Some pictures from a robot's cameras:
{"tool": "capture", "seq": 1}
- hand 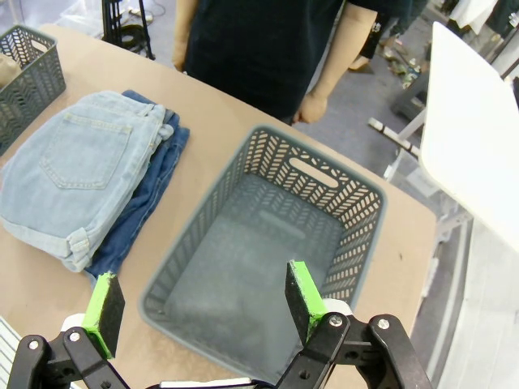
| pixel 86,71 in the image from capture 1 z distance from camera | 0.55 m |
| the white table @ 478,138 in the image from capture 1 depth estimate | 0.72 m |
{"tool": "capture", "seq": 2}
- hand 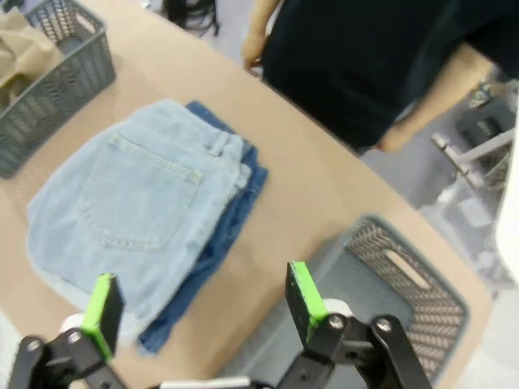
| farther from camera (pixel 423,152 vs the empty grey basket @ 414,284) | pixel 423,152 |
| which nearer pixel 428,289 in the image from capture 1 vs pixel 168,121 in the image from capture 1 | pixel 168,121 in the image from capture 1 |
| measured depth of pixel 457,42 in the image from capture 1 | 1.00 m |
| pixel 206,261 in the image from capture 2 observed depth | 0.36 m |
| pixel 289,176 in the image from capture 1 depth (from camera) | 0.48 m |
